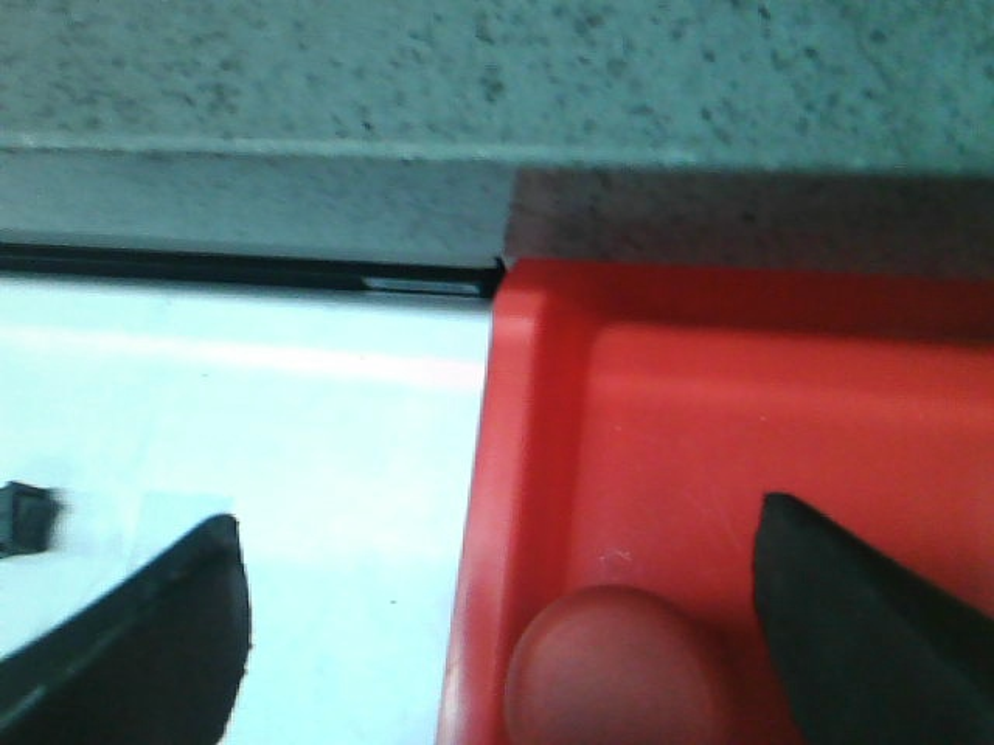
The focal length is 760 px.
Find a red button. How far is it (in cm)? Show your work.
Pixel: (622, 671)
Edge pixels: (510, 666), (721, 666)
Apparent size = 721 − 510 = 211 px
Physical size ≈ 3.6 cm
Depth = focal length × physical size / apparent size = 760 × 3.6 / 211 = 13.0 cm
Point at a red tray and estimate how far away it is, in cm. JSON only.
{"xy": [730, 388], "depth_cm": 21.9}
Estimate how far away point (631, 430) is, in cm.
22.0
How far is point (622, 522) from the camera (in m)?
0.213
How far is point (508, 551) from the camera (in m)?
0.186
